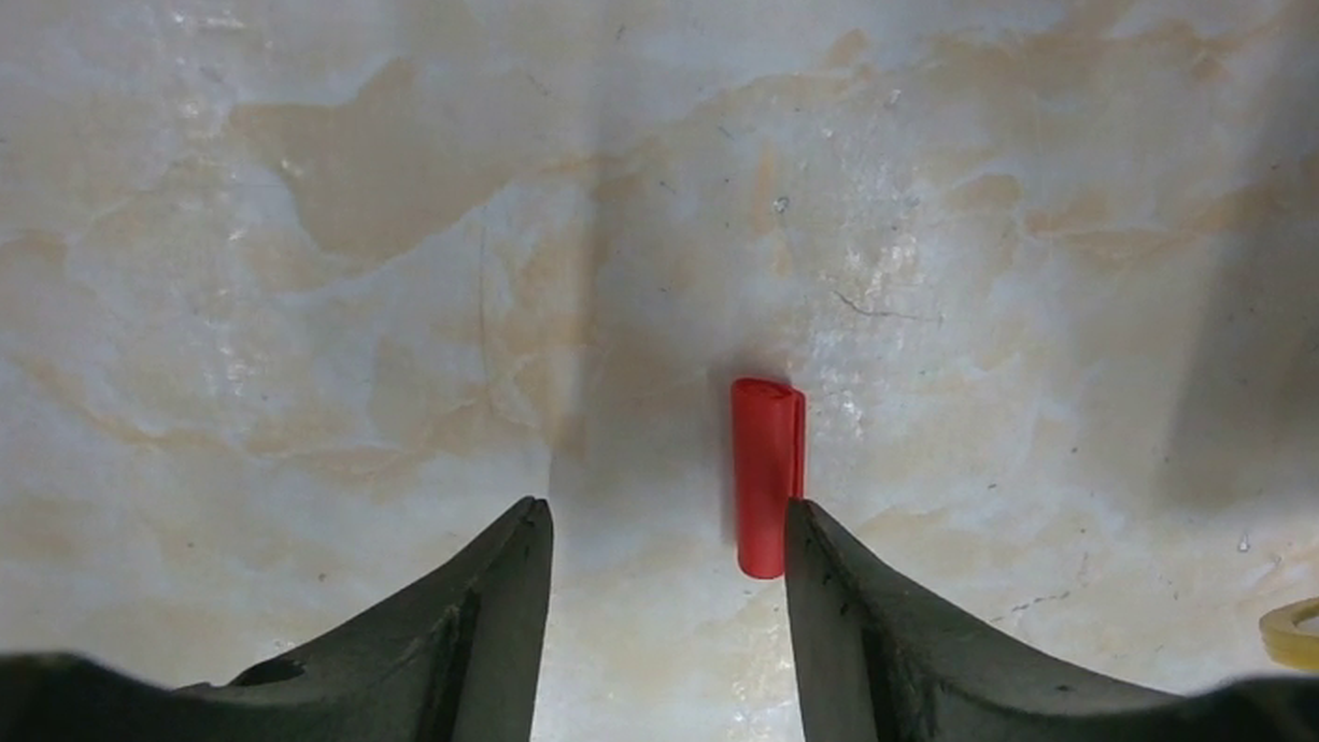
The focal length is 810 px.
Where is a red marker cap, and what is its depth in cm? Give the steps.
Pixel: (766, 475)
Edge pixels: (735, 478), (802, 478)
Size in pixels = 802 - 735 = 67 px
True size ≈ 1.3 cm
Depth = focal length · true size / size in pixels = 810 · 1.3 / 67 = 15.7 cm
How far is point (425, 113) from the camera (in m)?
0.126
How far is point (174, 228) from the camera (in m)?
0.130
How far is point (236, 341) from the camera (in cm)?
13.9
